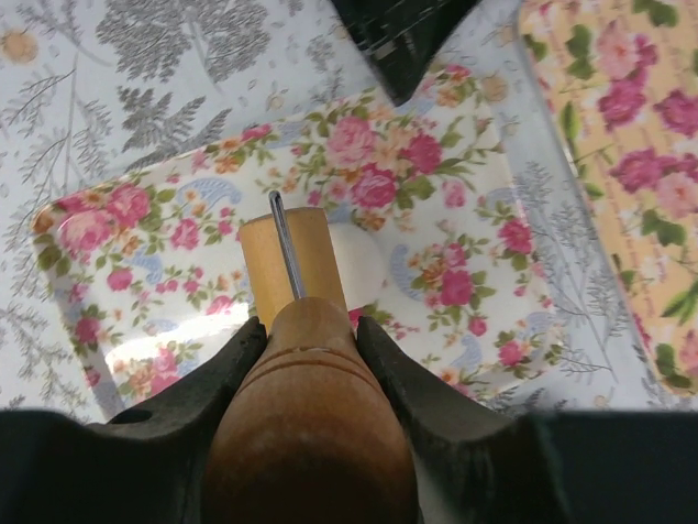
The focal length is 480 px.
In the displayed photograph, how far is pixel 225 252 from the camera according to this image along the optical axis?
30.1cm

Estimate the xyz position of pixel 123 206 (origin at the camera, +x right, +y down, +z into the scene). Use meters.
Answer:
(-0.142, -0.035, 0.290)

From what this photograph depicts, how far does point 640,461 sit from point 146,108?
12.49 inches

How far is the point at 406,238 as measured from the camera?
320 mm

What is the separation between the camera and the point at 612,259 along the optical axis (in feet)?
1.126

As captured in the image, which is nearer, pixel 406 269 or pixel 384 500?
pixel 384 500

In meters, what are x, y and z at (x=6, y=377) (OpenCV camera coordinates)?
(-0.218, 0.073, 0.284)

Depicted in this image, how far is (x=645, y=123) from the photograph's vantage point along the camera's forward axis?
343mm

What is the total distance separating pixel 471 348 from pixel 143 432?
0.294 m

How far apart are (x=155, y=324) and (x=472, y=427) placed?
29.0cm

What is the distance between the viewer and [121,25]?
28.7 cm

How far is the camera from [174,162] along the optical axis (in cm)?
29.5

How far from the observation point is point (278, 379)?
0.270ft

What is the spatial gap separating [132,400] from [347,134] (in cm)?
22.2

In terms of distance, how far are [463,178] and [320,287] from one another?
0.167 metres

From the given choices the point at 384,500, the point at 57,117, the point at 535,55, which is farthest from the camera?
the point at 535,55

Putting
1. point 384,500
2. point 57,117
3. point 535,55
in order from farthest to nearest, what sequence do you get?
1. point 535,55
2. point 57,117
3. point 384,500

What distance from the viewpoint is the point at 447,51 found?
32.2 centimetres

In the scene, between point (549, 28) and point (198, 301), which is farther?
point (549, 28)

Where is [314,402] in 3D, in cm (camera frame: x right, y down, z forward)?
(-0.6, 2.2, 7.5)

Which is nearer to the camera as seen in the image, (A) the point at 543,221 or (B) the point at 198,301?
(B) the point at 198,301

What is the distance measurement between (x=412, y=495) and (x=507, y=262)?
0.292m

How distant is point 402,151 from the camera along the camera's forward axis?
318mm
